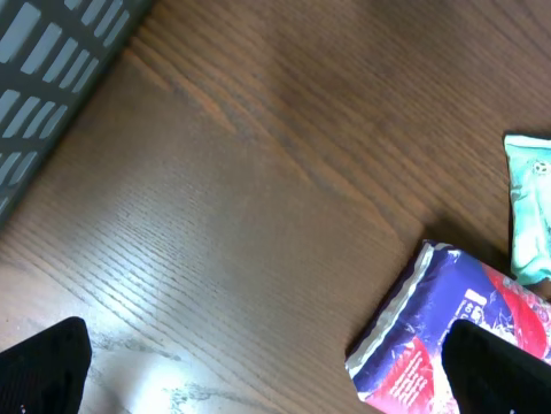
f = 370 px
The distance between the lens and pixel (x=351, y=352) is 32.3 centimeters.
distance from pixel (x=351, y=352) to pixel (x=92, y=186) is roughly 25.6 centimeters
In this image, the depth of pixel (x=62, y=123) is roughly 27.0 centimeters.
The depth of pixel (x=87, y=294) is 29.8 centimeters.
